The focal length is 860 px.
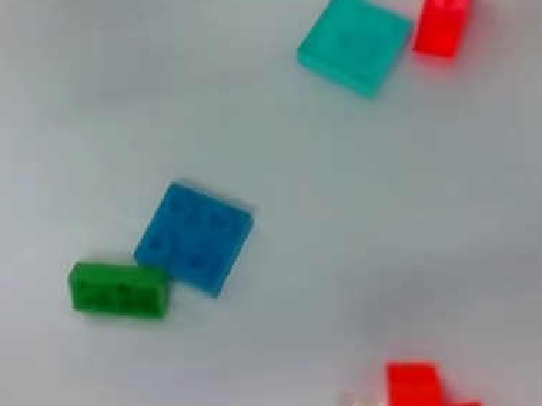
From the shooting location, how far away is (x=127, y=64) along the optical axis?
329 mm

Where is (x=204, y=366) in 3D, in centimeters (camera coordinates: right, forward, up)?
(-2.2, 28.4, -5.3)

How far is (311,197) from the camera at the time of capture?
302 mm

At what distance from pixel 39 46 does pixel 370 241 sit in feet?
0.497

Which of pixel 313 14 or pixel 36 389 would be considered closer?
pixel 36 389

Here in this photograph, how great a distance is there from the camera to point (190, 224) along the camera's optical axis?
292mm

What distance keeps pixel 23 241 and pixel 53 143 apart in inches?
1.54

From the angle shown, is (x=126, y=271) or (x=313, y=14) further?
(x=313, y=14)

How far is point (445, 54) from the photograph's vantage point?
1.022 feet

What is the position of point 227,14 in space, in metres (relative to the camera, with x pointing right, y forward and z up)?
(-0.017, 0.333, 0.073)

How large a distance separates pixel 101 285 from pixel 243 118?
0.080 m

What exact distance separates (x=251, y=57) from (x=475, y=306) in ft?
0.399

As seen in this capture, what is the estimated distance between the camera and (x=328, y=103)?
315mm

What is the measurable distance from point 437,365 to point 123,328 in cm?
10.3

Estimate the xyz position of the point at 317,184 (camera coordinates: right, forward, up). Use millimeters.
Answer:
(16, 304, 7)

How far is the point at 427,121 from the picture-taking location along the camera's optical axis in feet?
1.014

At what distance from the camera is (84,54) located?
0.333 meters

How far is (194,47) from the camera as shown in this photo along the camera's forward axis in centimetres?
32.9

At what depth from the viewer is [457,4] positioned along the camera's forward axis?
307mm
